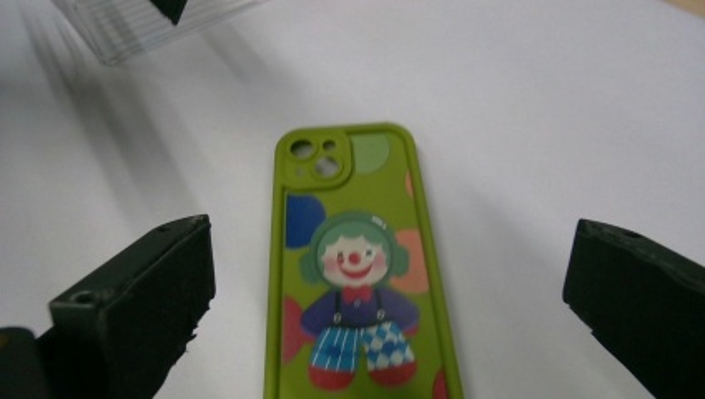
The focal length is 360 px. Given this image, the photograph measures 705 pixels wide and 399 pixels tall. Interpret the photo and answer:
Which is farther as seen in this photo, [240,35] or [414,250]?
[240,35]

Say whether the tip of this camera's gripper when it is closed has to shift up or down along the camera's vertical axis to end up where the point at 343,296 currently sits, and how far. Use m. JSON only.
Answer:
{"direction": "down", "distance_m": 0.033}

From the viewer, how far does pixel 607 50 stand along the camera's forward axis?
9.51 inches

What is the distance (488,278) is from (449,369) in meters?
0.048

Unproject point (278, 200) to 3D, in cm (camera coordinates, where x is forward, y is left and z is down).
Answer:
(17.9, 3.6, 0.0)

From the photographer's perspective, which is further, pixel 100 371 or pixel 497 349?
pixel 497 349

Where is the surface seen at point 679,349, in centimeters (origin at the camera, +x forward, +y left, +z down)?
(6.5, -5.9, 2.7)

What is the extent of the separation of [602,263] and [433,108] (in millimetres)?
159

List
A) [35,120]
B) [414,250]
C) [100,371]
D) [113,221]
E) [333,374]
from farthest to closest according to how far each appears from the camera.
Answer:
1. [35,120]
2. [113,221]
3. [414,250]
4. [333,374]
5. [100,371]

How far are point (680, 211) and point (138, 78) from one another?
0.328 m

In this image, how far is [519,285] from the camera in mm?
165

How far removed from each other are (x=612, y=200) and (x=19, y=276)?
0.300 metres

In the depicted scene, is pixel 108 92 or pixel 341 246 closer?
pixel 341 246

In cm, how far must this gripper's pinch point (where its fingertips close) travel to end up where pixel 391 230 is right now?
5.8

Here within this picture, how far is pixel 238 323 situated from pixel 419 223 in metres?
0.094

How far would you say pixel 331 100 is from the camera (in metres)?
0.226

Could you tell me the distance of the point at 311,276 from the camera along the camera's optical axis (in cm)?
16.0

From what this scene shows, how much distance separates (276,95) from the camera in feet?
0.754

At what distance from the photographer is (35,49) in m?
0.263

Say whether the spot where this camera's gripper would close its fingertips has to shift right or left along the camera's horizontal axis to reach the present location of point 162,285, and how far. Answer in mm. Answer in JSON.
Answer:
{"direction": "left", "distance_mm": 44}

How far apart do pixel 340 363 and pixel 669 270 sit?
4.37 inches

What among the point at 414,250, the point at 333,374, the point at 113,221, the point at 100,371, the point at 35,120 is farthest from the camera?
the point at 35,120

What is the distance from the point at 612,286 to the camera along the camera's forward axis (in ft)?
0.248

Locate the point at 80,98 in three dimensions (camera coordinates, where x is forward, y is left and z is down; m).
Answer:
(0.236, 0.178, -0.067)

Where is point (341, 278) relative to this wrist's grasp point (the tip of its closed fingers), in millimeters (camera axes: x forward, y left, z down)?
(46, 13, 26)

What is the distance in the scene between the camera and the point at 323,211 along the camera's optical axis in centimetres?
17.5

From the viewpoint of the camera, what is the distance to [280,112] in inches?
8.77
